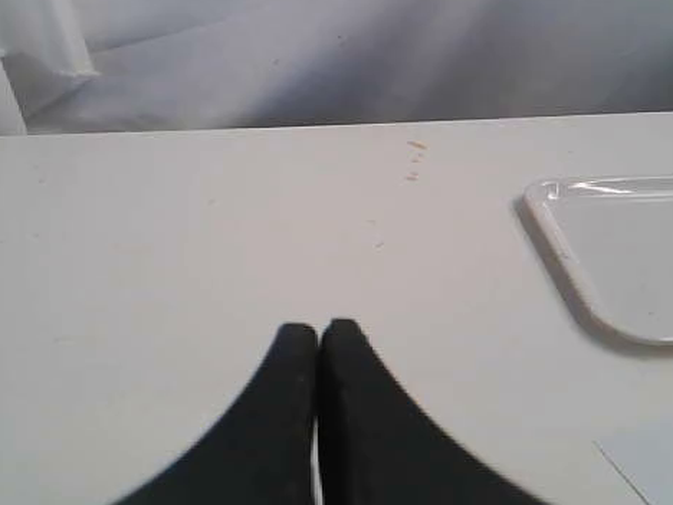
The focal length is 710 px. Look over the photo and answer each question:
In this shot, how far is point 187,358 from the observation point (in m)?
0.431

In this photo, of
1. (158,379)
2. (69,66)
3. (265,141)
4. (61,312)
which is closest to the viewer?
(158,379)

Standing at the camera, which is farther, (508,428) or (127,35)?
(127,35)

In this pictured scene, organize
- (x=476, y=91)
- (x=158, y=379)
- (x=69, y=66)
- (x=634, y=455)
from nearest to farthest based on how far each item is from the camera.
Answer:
1. (x=634, y=455)
2. (x=158, y=379)
3. (x=69, y=66)
4. (x=476, y=91)

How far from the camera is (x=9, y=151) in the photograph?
2.288 ft

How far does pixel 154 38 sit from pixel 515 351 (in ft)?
1.913

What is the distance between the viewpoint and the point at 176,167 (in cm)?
66.1

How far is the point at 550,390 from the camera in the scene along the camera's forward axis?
1.330 feet

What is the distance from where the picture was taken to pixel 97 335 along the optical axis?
451 mm

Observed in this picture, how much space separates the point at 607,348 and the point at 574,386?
0.043m

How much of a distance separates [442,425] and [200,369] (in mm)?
144

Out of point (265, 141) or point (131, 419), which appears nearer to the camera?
point (131, 419)

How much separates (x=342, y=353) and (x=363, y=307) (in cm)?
37.0

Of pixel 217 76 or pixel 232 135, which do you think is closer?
pixel 232 135

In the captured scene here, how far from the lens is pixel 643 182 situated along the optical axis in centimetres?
60.8

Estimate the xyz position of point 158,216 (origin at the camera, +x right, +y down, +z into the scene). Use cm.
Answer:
(-14.7, -3.0, 58.0)

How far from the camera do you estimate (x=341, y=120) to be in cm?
87.9

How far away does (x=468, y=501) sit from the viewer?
0.220 feet

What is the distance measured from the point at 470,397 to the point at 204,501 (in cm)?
35.1

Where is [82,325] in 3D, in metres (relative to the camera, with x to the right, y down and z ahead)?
(-0.165, 0.047, 0.460)

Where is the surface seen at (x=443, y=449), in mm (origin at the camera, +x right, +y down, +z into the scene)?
(12, 21, 79)

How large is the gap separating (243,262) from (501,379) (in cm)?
20.5

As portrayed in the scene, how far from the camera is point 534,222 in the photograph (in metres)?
0.565
